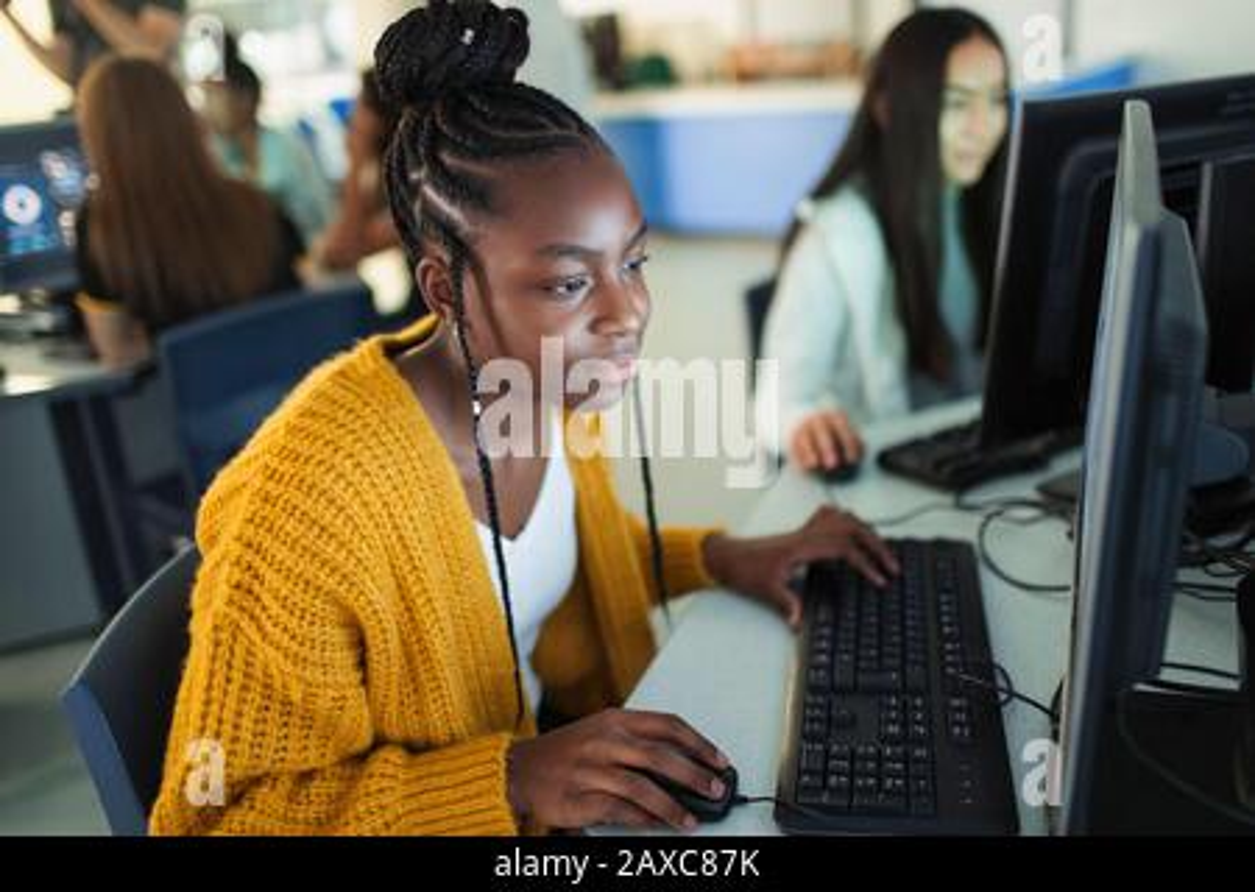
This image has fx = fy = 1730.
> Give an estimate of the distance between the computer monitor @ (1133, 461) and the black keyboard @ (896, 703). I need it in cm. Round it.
39 cm
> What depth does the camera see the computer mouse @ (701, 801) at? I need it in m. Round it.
1.16 m
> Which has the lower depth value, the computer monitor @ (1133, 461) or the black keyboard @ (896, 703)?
the computer monitor
